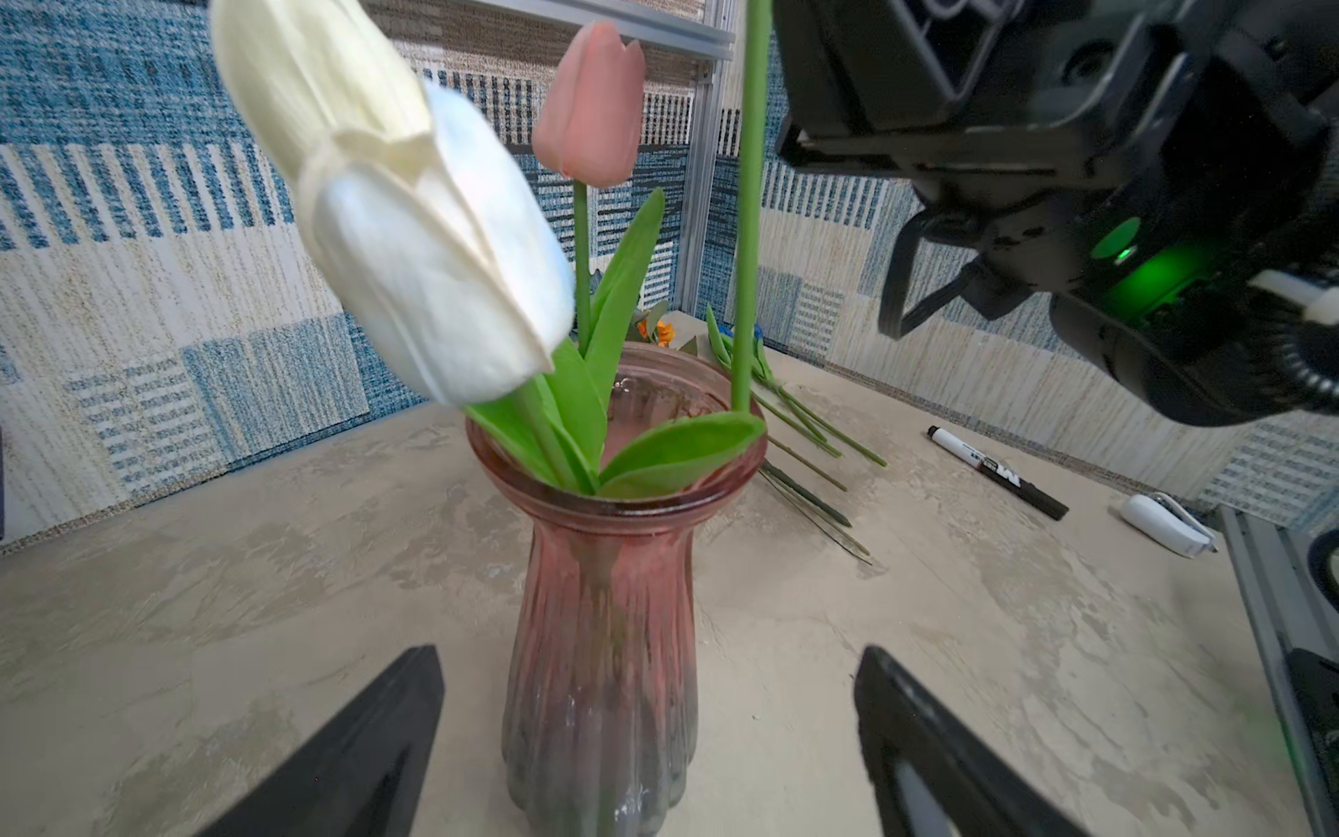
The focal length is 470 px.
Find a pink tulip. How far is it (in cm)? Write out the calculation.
Pixel: (590, 107)
Opposite edges: (550, 87), (643, 118)
Apparent size = √((643 - 550)² + (118 - 87)²) = 98 px
Actual size ≈ 3.0 cm
Depth = focal length · actual size / apparent size = 470 · 3.0 / 98 = 14.4 cm
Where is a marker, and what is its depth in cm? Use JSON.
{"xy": [996, 471], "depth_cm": 50.3}
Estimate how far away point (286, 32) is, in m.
0.072
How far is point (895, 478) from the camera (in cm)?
50.1
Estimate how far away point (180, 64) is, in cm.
33.1
